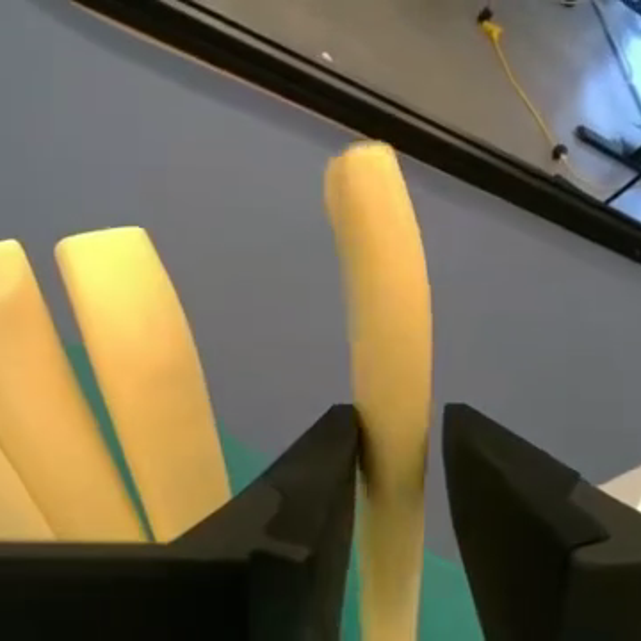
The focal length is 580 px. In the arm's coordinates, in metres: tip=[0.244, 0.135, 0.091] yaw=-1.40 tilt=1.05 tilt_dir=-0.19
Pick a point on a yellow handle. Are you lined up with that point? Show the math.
Yellow handle: at (380, 305)
Going straight down, the gripper lands at: (209, 540)
Gap right in the image ≈ -0.018 m, ignoring height (the point only appears right of the landing spot because of the viewpoint)
Gap up in the image ≈ 0.009 m
Image right, in the arm's axes = (cos(yaw), sin(yaw)) = (cos(-1.40), sin(-1.40)) = (0.170, -0.985)
Image up, in the arm's axes = (-sin(yaw), cos(yaw)) = (0.985, 0.170)
Move = gap right × image right + gap up × image up = -0.018 × (0.170, -0.985) + 0.009 × (0.985, 0.170) = (0.006, 0.019) m
New position = tip + move = (0.244, 0.135) + (0.006, 0.019) = (0.250, 0.154) m
Distance to move = √(0.006² + 0.019²) = 0.01992 m
Lined up (within 0.02 m)? 0.01992 < 0.02, so yes
